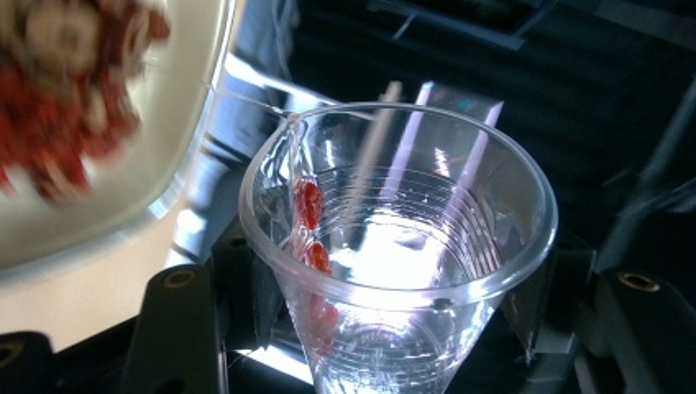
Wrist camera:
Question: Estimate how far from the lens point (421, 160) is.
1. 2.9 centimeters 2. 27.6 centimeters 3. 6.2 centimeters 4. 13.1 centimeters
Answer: 4. 13.1 centimeters

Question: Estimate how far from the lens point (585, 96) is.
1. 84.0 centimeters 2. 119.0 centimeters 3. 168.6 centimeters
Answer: 3. 168.6 centimeters

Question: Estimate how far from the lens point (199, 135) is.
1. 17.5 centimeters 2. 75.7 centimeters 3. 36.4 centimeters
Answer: 1. 17.5 centimeters

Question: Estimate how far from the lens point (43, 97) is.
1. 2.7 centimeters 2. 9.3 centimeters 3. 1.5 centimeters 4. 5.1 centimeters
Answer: 2. 9.3 centimeters

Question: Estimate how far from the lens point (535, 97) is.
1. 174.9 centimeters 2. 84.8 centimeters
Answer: 1. 174.9 centimeters

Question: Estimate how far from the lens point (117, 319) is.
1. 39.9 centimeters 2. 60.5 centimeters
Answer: 1. 39.9 centimeters

